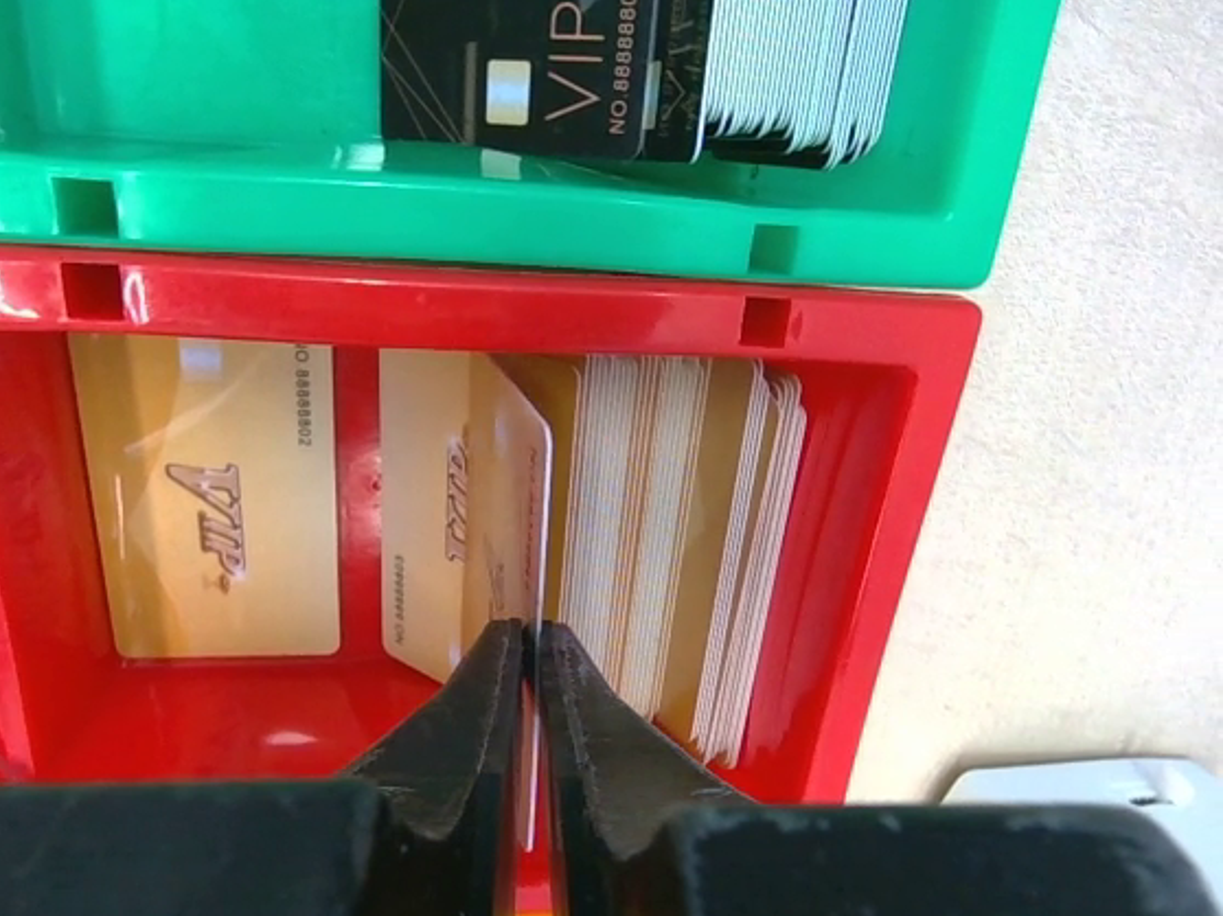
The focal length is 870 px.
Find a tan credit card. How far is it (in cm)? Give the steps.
Pixel: (207, 434)
Edge pixels: (92, 497), (335, 492)
Size in the image = √((335 − 92)² + (497 − 492)²) = 243 px
Physical size ≈ 5.4 cm
Distance = focal length × physical size ÷ size in the image = 870 × 5.4 ÷ 243 = 19.3 cm
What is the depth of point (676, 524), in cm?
17.5
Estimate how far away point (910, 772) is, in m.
0.283
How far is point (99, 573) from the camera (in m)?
0.199
